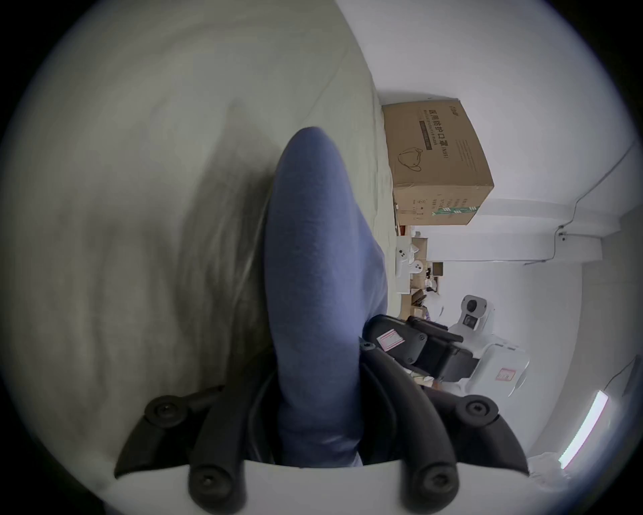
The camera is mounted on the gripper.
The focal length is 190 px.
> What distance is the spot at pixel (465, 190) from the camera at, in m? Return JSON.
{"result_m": 0.655}
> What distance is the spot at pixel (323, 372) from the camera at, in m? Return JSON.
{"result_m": 0.063}
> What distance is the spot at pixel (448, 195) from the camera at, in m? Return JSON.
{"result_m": 0.732}
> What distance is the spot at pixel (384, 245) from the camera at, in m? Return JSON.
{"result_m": 0.444}
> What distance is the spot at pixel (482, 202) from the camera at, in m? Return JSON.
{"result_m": 0.704}
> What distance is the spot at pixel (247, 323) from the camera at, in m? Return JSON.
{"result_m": 0.082}
